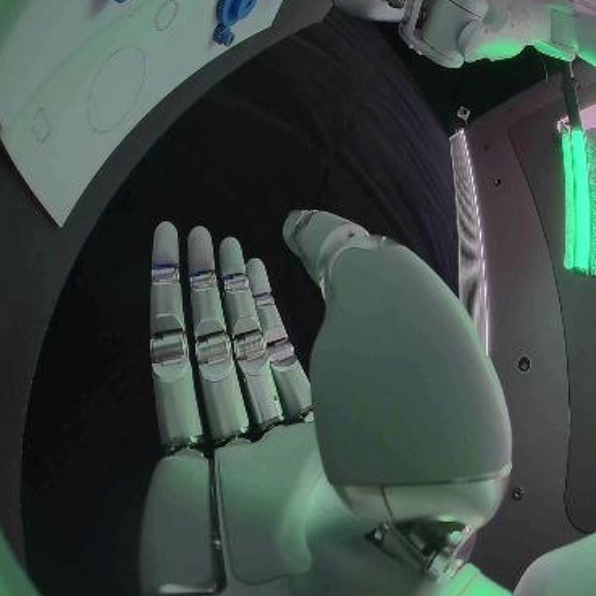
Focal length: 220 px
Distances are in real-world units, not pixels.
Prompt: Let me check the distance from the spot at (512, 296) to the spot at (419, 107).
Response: approx. 5.4 feet

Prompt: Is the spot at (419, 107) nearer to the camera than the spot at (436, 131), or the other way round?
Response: the spot at (419, 107)

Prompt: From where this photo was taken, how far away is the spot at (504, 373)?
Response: approx. 3.4 feet

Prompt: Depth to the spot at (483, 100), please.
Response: approx. 5.3 feet

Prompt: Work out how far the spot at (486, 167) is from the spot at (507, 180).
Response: approx. 1.1 feet

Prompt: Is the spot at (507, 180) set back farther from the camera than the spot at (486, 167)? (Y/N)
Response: N

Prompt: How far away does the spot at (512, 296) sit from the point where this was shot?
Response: approx. 3.7 feet

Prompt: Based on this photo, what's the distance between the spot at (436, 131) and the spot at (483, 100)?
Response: approx. 2.9 feet

